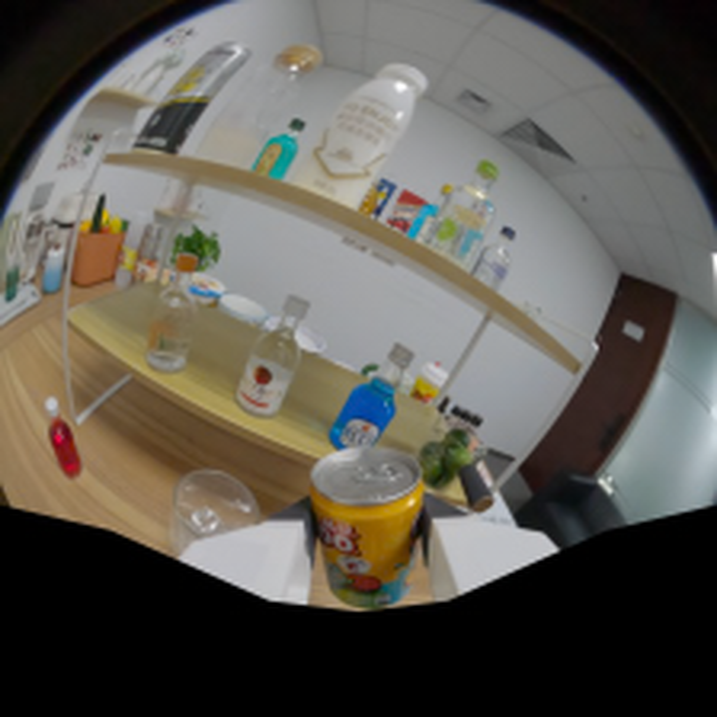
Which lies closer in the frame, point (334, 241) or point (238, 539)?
point (238, 539)

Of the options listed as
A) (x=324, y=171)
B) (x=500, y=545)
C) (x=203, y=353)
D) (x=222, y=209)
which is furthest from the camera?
(x=222, y=209)

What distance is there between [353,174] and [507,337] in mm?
2338

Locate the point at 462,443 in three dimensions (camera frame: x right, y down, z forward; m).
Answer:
(0.094, 0.075, 0.233)

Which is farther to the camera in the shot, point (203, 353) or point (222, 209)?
point (222, 209)

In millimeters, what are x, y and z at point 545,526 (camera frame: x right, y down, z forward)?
(1195, 1063, 1229)

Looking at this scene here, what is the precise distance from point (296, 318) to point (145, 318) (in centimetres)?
19.7

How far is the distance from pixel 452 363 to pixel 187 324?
219.8 cm

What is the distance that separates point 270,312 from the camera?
198.6cm

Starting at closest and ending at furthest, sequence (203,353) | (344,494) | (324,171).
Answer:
1. (344,494)
2. (324,171)
3. (203,353)

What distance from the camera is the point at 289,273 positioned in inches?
74.27

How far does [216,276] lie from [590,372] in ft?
11.590

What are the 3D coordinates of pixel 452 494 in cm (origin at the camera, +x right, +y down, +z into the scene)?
(9.0, 12.9, 23.6)

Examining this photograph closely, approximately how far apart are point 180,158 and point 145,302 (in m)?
0.216

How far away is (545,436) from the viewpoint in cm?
239.1

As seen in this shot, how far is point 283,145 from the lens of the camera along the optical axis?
22.0cm

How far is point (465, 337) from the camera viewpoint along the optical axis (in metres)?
2.111

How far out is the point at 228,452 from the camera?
34.8 cm

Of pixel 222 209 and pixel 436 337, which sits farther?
pixel 436 337

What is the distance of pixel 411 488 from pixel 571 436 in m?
2.955

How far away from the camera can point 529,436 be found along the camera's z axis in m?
2.552

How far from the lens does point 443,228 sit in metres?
0.168

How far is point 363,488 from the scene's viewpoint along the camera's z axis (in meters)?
0.098
